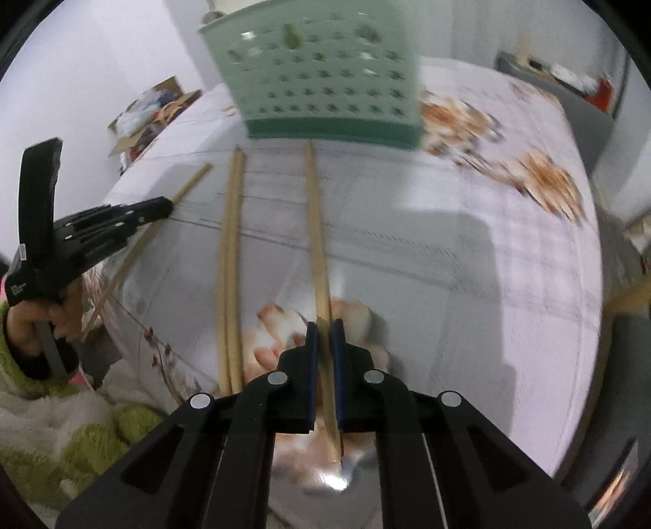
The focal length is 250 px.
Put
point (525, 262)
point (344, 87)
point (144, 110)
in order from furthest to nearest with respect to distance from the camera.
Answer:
point (144, 110) > point (344, 87) > point (525, 262)

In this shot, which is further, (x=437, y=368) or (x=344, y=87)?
(x=344, y=87)

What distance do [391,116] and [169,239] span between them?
0.706ft

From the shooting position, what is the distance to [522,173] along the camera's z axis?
0.151 m

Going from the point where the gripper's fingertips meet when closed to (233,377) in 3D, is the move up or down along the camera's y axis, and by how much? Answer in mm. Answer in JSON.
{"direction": "down", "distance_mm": 25}

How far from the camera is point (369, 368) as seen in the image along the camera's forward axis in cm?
8.6

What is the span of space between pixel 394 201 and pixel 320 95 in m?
0.110

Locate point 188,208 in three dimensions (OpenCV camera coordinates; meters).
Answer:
(-0.127, -0.057, 0.208)

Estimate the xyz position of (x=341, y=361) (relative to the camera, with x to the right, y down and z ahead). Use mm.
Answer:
(7, 35, 91)

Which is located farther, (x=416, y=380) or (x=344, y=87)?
(x=344, y=87)

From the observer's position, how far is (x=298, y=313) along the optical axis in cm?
13.9

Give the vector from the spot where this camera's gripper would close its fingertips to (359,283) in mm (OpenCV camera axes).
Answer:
(20, -29, 11)

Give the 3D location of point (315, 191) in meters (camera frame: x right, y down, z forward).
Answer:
(-0.006, -0.058, 0.180)

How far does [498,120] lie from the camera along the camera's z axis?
0.190m

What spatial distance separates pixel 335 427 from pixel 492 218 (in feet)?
0.527

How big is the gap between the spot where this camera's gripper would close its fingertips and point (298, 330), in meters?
0.015

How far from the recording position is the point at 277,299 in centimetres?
14.6

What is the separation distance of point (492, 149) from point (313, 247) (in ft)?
0.613

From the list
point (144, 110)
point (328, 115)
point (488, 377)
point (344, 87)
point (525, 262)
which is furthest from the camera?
point (144, 110)

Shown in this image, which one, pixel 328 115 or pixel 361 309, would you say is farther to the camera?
pixel 328 115

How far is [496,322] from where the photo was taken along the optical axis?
0.363 ft

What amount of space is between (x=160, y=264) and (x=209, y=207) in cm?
6.6

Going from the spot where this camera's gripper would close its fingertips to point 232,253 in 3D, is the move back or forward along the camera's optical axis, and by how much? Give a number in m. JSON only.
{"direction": "forward", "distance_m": 0.038}

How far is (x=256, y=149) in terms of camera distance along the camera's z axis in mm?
227

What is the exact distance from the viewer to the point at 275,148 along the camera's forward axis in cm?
22.1

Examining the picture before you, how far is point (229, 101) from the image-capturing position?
0.333 metres

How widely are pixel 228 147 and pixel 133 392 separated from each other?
0.260 m
